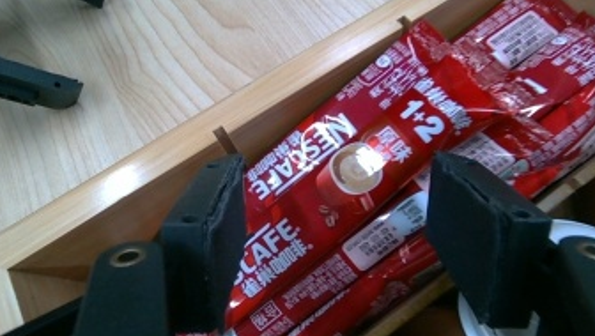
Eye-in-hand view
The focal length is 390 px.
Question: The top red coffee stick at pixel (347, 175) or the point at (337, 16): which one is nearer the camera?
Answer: The top red coffee stick at pixel (347, 175) is in front.

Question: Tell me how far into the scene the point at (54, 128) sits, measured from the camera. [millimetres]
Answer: The depth is 211 mm.

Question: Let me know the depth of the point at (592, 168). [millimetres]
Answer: The camera is 100 mm from the point at (592, 168).

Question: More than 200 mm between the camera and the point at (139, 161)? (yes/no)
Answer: No

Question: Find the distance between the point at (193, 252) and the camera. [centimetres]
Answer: That's 7 cm.

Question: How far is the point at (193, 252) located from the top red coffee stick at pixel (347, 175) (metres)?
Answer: About 0.06 m, straight-line.

